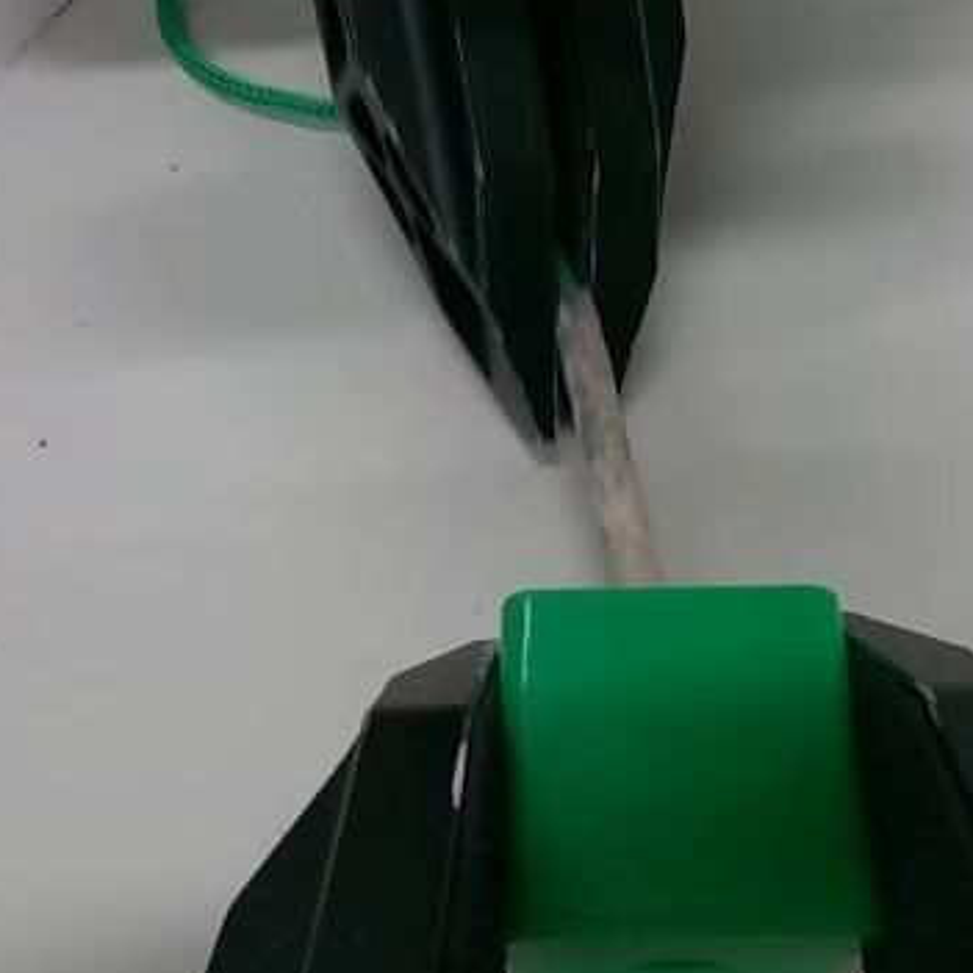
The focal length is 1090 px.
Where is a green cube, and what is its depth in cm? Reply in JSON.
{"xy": [675, 772], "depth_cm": 8.0}
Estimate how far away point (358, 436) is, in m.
0.12
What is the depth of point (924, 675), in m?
0.08
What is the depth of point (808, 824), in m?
0.08
